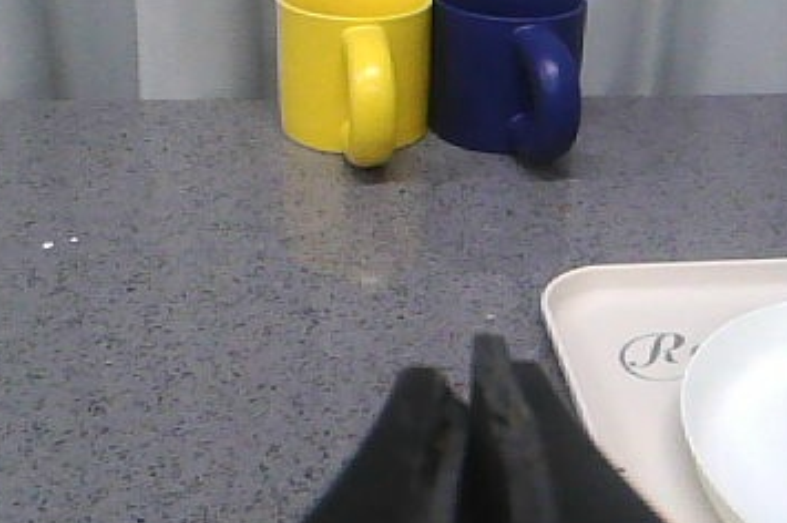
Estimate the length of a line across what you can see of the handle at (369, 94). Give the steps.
Actual span ≈ 7.4 cm
Endpoints: (368, 25), (371, 164)
Span in the image = √((371 − 368)² + (164 − 25)²) = 139 px
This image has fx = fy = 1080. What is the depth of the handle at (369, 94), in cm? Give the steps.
Depth = focal length × actual span ÷ span in the image = 1080 × 7.4 ÷ 139 = 57.5 cm
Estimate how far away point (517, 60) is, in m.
0.60
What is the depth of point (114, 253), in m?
0.51
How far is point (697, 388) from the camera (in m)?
0.41
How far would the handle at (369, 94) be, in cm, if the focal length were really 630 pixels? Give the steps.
Depth = focal length × actual span ÷ span in the image = 630 × 7.4 ÷ 139 = 33.5 cm
